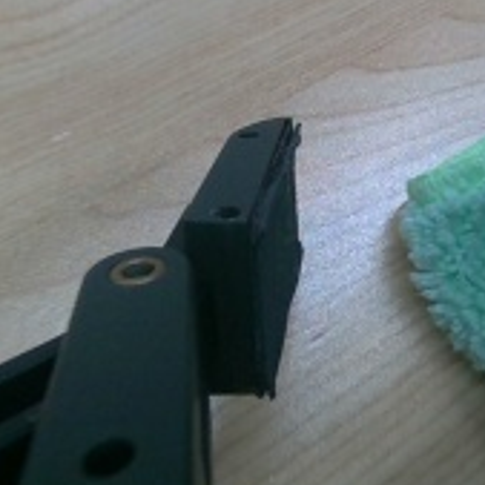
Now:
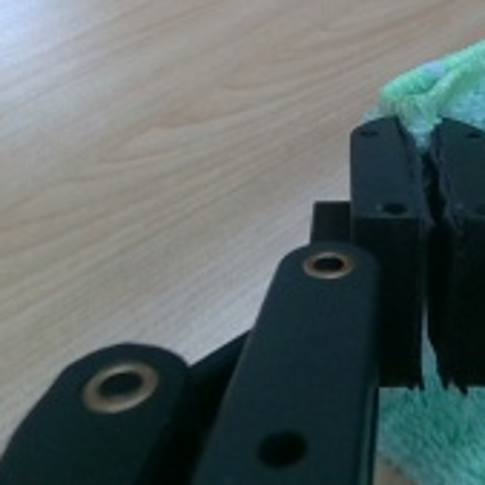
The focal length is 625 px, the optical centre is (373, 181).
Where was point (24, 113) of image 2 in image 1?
[155, 18]
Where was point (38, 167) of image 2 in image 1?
[175, 114]
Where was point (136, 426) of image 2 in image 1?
on the gripper
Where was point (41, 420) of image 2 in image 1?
on the gripper
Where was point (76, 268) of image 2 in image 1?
hidden
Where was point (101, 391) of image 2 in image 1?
on the gripper
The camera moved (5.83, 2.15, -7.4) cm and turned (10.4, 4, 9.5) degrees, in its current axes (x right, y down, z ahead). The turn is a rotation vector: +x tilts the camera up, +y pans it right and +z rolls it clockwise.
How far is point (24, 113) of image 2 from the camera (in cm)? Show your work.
Same point in image 1: (155, 18)
Lens distortion: small
With the camera's turn undone = (155, 18) rotated by (-10.4, -4, -9.5) degrees = (96, 173)
Shift in x = 96 - 24 = 72 px
Pixels from centre = 96 - 373 = -277 px
Depth = (focal length · move right - pixels from centre · move ahead) / shift = (625 · 5.83 - (-277) · (-7.4)) / 72 = (3643.75 - 2049.8) / 72 = 1593.95 / 72 = 22.1 cm
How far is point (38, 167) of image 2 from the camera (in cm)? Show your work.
Same point in image 1: (175, 114)
Lens distortion: small
With the camera's turn undone = (175, 114) rotated by (-10.4, -4, -9.5) degrees = (126, 265)
Shift in y = 265 - 167 = 98 px
Pixels from centre = 265 - 181 = 84 px
Depth = (focal length · move down - pixels from centre · move ahead) / shift = (625 · 2.15 - 84 · (-7.4)) / 98 = (1343.75 - (-621.6)) / 98 = 1965.35 / 98 = 20.1 cm
